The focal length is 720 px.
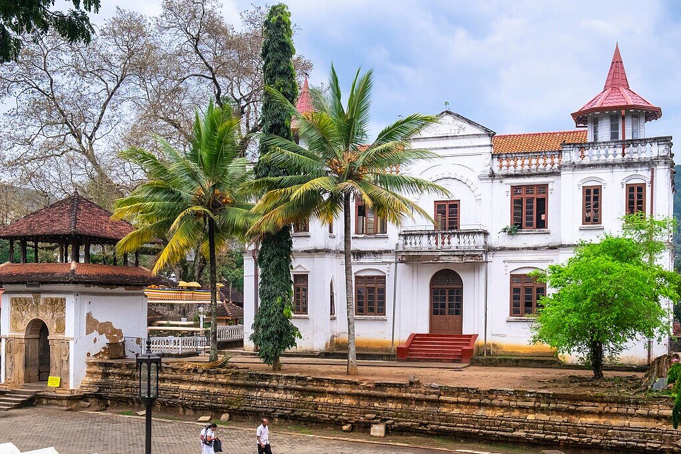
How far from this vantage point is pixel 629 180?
2377 cm

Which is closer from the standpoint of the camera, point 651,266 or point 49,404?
point 651,266

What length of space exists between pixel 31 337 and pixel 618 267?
1819cm

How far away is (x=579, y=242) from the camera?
73.4ft

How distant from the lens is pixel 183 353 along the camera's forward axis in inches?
1001

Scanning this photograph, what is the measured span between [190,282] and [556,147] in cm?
1698

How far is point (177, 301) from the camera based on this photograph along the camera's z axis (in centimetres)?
2903

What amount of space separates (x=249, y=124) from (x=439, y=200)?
10.6 metres

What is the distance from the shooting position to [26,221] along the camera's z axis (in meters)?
23.5

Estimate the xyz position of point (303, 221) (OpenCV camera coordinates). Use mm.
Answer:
(-1059, -169, 20573)

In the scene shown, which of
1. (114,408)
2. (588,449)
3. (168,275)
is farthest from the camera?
(168,275)

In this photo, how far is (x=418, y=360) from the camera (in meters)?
25.4

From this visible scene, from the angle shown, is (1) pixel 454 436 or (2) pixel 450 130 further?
(2) pixel 450 130

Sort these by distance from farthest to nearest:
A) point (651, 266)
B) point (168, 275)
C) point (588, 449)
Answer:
1. point (168, 275)
2. point (651, 266)
3. point (588, 449)

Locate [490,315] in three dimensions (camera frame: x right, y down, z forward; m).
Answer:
(5.33, 3.16, 25.64)

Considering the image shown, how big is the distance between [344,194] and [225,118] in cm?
431

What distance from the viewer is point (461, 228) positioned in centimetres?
2634

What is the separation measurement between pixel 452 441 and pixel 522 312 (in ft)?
30.5

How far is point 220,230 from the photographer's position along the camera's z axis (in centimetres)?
2156

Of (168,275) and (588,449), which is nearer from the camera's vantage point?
(588,449)

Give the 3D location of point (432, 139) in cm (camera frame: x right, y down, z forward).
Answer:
(338, -322, 2656)

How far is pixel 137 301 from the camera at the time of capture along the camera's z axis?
2482 centimetres

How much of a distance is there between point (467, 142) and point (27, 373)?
17.1 meters
